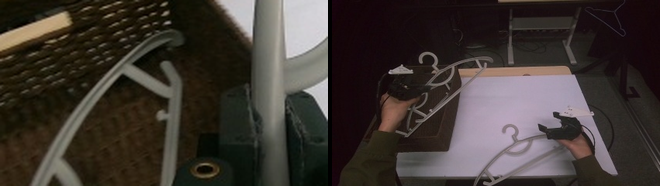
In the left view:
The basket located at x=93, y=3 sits 0.313 meters from the camera.
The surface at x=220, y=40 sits 0.262 meters from the camera.
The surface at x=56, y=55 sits 0.336 meters from the camera.
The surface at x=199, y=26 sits 0.292 meters from the camera.
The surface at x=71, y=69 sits 0.354 meters from the camera.
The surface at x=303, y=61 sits 0.121 meters from the camera.
